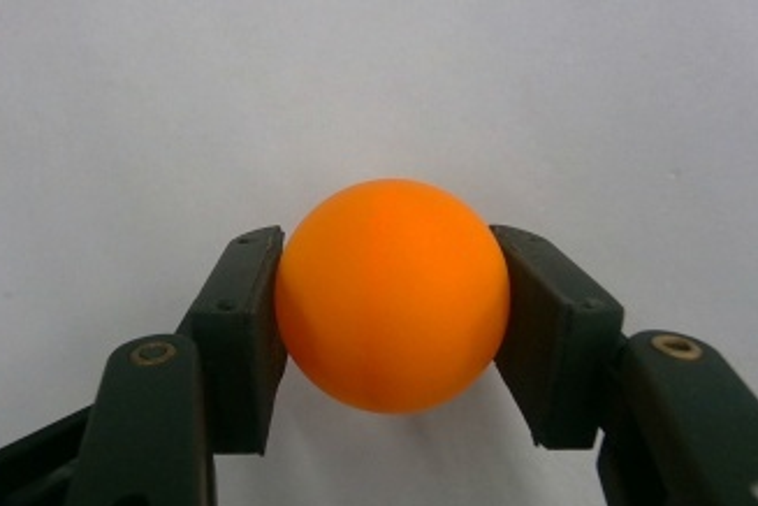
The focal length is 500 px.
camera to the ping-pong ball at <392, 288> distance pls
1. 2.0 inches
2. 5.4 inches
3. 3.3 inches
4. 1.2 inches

3

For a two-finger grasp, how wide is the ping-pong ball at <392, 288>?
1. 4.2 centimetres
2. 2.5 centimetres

1

